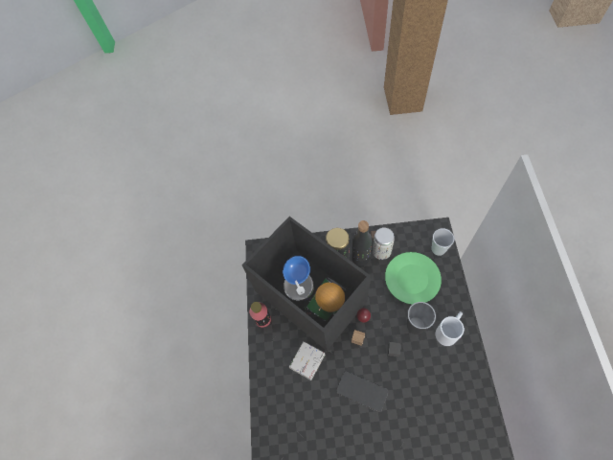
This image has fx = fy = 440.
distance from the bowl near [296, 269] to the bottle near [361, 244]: 0.21 m
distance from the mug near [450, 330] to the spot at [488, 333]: 0.42 m
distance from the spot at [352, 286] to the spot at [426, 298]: 0.24 m
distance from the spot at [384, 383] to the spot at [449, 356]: 0.21 m
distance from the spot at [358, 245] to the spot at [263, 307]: 0.33 m
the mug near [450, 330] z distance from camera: 1.33 m
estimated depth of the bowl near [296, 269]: 1.32 m
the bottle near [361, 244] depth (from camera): 1.32 m
